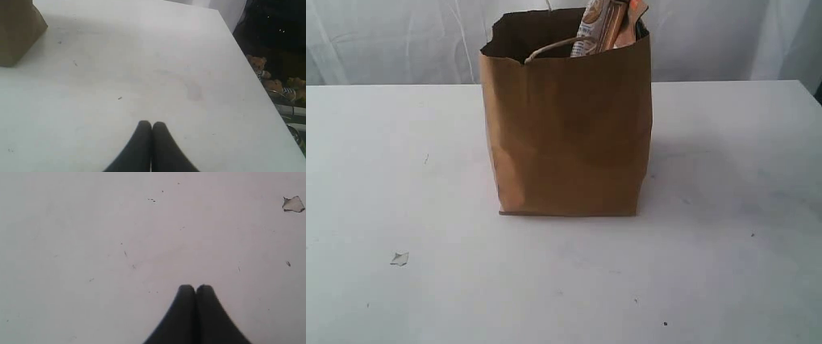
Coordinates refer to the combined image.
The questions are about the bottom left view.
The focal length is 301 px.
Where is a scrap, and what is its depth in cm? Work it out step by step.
Position in the image: (293, 204)
Endpoints: (283, 204), (303, 204)
Size in pixels = 303 - 283 = 20 px
Physical size ~ 1.9 cm
Distance from the camera = focal length * physical size / size in pixels = 301 * 1.9 / 20 = 28.6 cm
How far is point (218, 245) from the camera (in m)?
0.267
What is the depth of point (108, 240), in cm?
27.8
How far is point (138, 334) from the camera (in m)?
0.219
